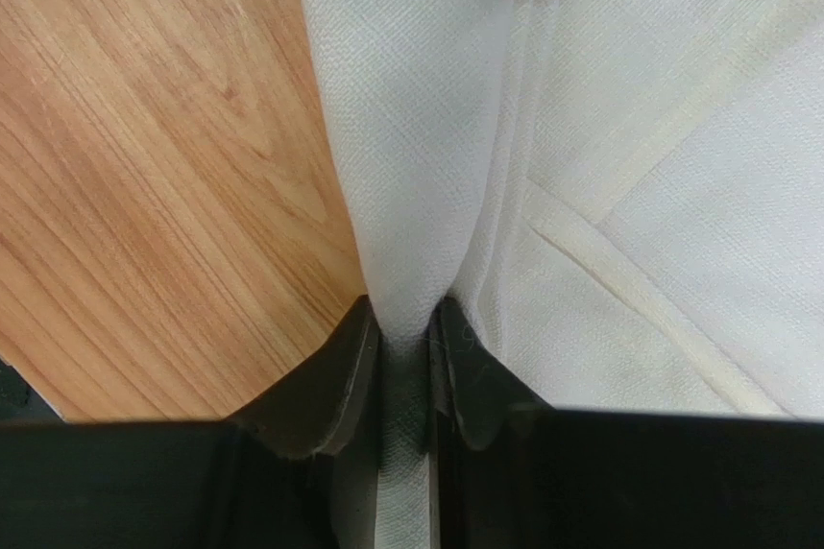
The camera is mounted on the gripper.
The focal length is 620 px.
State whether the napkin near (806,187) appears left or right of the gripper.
Right
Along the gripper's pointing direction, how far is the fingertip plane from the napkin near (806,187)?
3.2 cm
